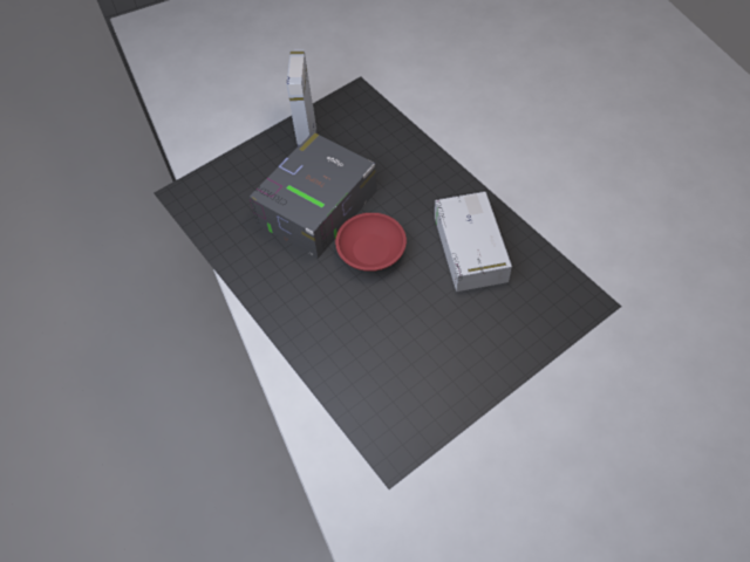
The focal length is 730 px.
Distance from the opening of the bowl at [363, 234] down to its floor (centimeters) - 2 cm
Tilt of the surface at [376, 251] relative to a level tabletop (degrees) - 0°
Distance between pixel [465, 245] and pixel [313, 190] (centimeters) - 25 cm
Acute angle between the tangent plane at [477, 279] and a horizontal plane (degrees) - 89°
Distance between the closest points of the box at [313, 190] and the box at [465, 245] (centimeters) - 11 cm
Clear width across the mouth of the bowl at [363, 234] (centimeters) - 10 cm
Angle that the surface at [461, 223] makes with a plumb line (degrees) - 90°
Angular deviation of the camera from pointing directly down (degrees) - 32°
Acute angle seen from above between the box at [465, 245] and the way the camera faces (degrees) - 7°
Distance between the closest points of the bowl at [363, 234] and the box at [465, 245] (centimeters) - 6 cm
